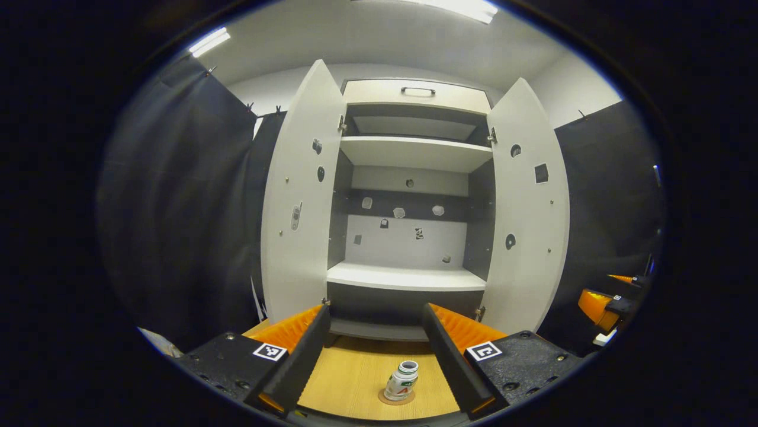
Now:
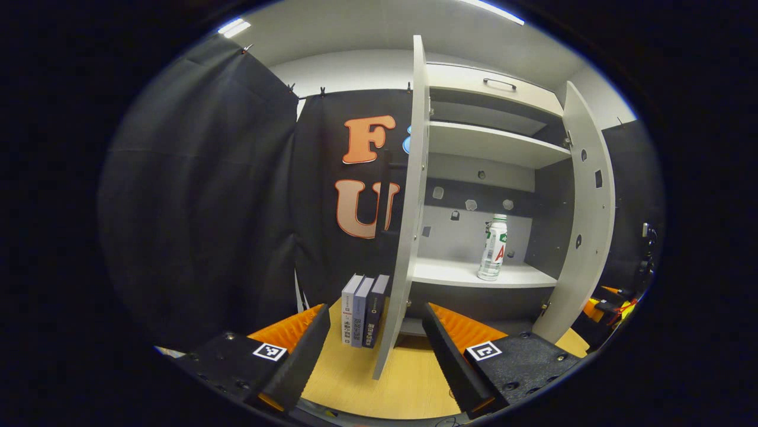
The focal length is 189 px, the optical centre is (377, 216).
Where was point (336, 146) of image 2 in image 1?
hidden
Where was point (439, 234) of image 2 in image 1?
[369, 242]
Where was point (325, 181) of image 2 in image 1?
hidden
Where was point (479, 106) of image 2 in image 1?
[401, 117]
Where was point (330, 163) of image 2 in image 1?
hidden
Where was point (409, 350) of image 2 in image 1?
[343, 350]
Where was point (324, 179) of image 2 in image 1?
hidden
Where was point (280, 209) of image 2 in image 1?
[235, 222]
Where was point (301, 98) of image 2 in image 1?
[259, 117]
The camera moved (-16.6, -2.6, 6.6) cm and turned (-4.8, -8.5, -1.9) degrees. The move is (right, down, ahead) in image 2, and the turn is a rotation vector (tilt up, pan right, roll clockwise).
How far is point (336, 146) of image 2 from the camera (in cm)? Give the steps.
Match in image 1: hidden, so can't triangulate
Depth by eye ≈ 100.2 cm
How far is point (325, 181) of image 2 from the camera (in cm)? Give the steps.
Match in image 1: hidden, so can't triangulate
Depth by eye ≈ 102.0 cm
